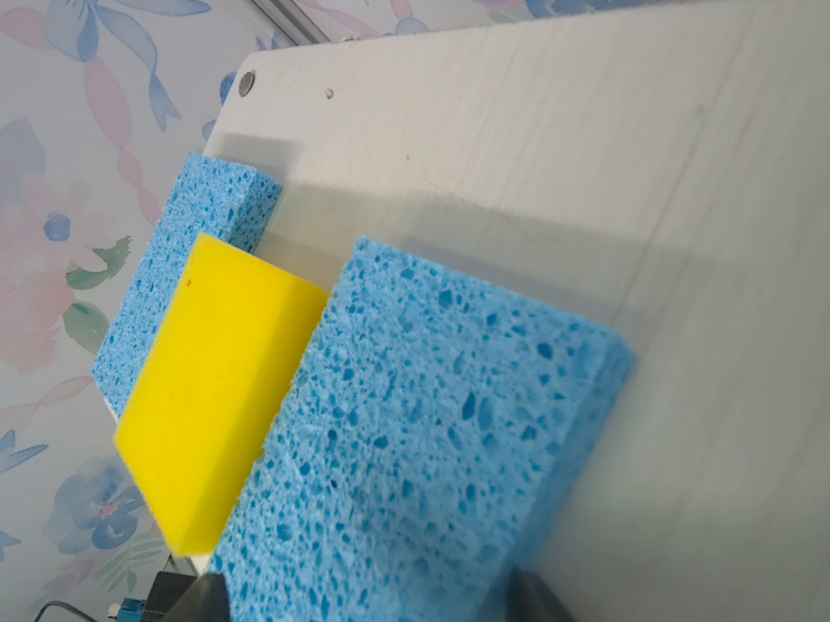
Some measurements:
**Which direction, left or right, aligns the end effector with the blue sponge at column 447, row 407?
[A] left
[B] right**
[B] right

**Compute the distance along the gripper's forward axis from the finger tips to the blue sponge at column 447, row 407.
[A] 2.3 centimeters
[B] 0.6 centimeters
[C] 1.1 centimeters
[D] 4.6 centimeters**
[A] 2.3 centimeters

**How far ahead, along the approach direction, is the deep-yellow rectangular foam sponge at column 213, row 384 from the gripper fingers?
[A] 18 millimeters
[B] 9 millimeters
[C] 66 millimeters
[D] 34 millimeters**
[C] 66 millimeters

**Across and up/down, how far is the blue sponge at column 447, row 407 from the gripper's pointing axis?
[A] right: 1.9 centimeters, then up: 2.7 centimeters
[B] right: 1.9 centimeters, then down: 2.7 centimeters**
[A] right: 1.9 centimeters, then up: 2.7 centimeters

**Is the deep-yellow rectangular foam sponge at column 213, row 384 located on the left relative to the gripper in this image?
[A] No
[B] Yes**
[B] Yes

